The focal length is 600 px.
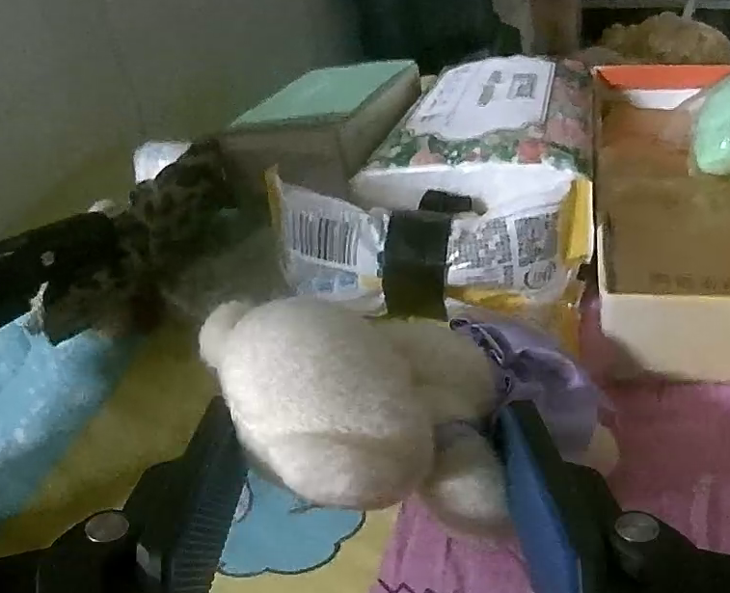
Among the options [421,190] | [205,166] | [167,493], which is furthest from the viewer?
[205,166]

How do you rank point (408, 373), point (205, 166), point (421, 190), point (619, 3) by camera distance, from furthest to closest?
1. point (619, 3)
2. point (205, 166)
3. point (421, 190)
4. point (408, 373)

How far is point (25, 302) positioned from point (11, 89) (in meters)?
0.380

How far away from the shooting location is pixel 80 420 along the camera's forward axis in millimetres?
215

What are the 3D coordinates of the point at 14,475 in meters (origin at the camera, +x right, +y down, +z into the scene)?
(-0.135, 0.072, 0.195)

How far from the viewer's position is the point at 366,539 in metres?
0.152

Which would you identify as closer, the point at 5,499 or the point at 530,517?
the point at 530,517

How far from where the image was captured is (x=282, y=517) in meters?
0.163

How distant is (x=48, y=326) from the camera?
0.603 ft

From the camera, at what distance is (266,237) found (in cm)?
24.5

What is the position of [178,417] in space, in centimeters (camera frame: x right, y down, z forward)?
(-6.7, 4.5, 20.6)

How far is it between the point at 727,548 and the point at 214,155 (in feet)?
0.781

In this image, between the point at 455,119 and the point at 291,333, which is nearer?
the point at 291,333

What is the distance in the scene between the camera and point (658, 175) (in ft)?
0.849

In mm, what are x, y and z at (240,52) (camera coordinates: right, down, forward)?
(-163, -313, 712)

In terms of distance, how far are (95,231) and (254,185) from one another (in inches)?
3.24

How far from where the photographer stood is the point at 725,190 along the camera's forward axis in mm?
236

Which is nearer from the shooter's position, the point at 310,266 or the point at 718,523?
the point at 718,523

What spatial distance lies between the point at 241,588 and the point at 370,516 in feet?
0.135

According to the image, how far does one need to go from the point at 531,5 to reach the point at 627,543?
4.609ft

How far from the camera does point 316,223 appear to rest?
0.187m

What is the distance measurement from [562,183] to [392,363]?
0.100m

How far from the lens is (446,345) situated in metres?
0.127
